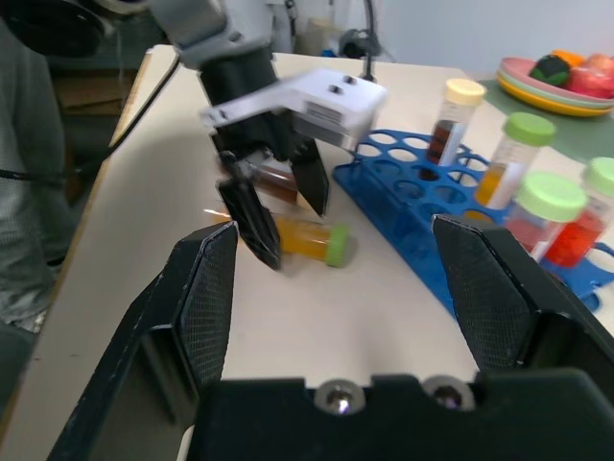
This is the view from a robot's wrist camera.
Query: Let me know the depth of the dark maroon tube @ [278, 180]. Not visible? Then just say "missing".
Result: roughly 34.3 centimetres
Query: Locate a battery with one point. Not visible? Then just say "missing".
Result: missing
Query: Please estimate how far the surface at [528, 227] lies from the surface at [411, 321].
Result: roughly 10.2 centimetres
